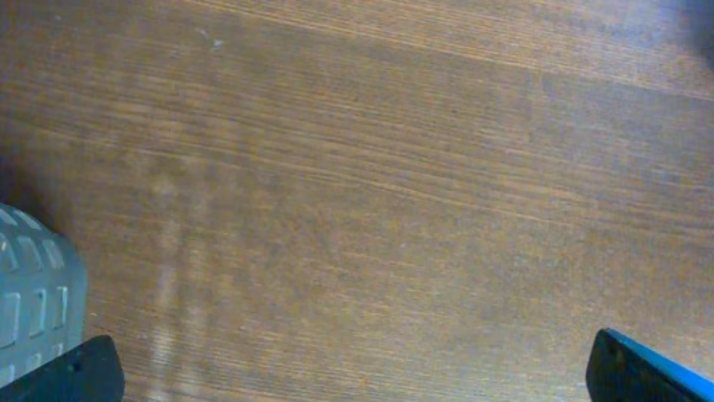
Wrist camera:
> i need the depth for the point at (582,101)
Roughly 0.330 m.
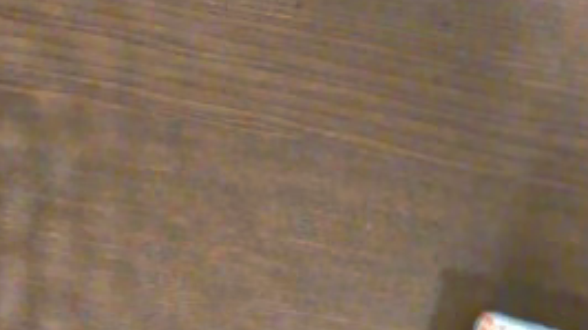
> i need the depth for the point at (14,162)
Roughly 0.319 m.
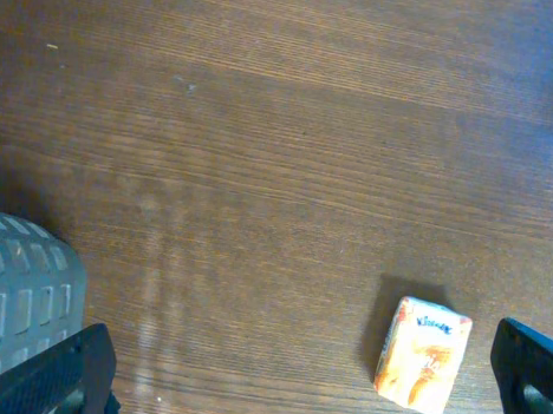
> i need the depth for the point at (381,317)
Roughly 0.307 m.
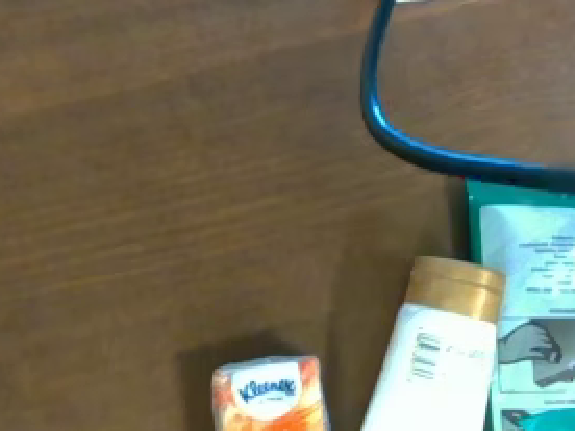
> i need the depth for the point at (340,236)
Roughly 0.382 m.
